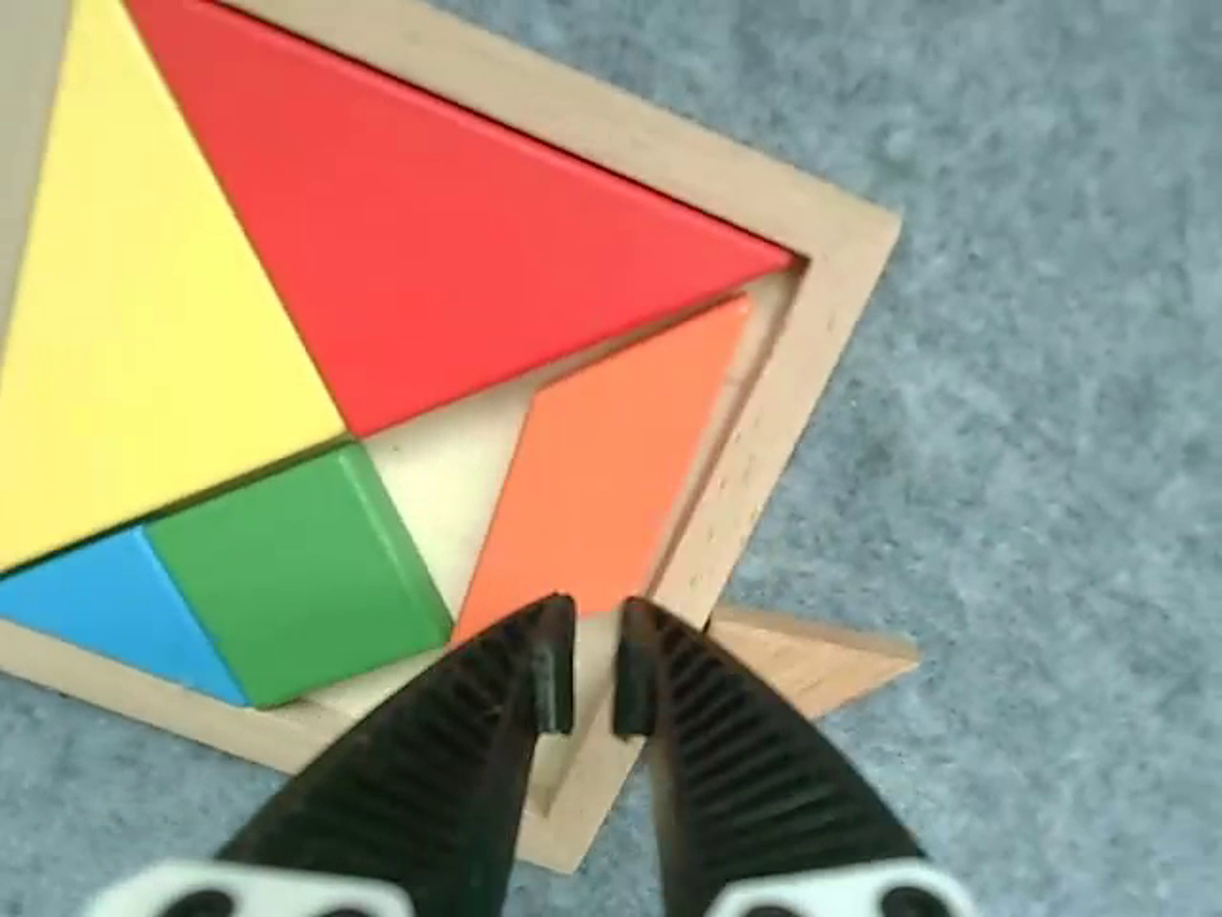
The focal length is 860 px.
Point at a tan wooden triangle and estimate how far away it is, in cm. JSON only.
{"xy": [821, 667], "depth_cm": 13.9}
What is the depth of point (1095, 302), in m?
0.13
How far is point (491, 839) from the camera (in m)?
0.09
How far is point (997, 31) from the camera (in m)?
0.12
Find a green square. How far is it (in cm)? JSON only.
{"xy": [298, 572], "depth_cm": 13.7}
